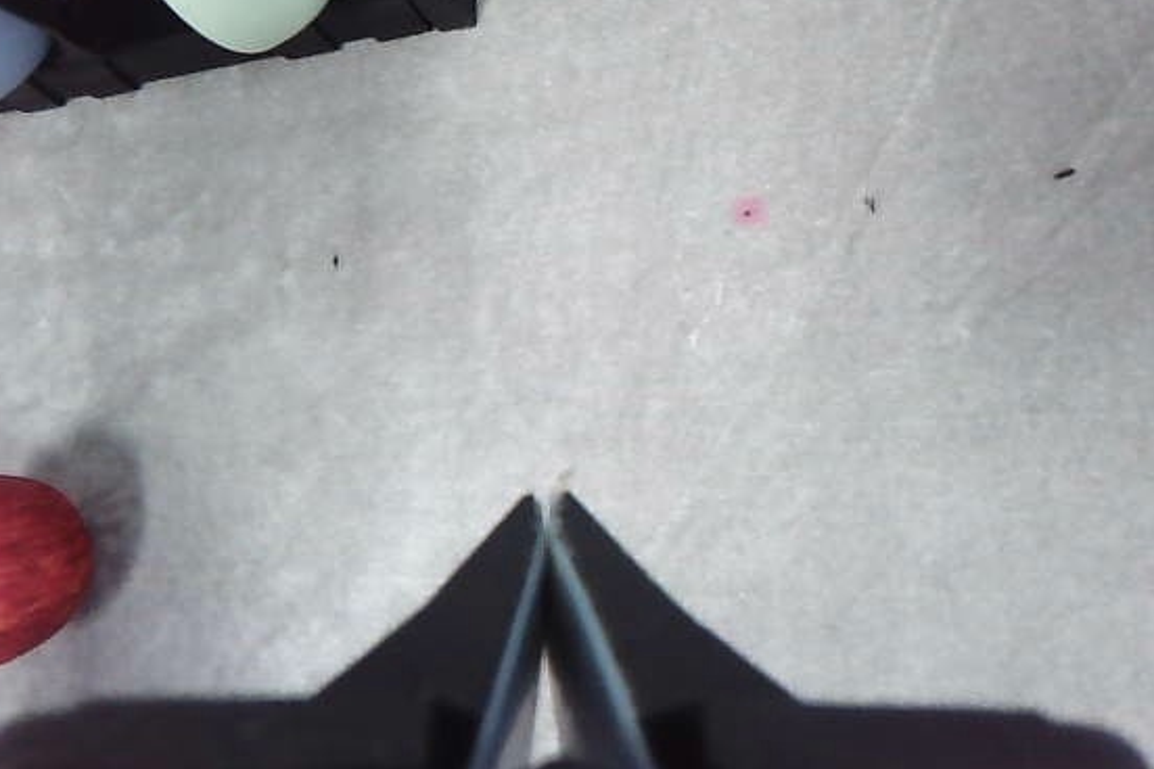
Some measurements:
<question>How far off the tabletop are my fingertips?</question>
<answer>17.5 cm.</answer>
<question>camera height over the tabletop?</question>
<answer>30.1 cm.</answer>
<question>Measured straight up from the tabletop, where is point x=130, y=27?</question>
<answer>1.7 cm.</answer>
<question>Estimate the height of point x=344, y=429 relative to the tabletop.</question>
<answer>0.0 cm.</answer>
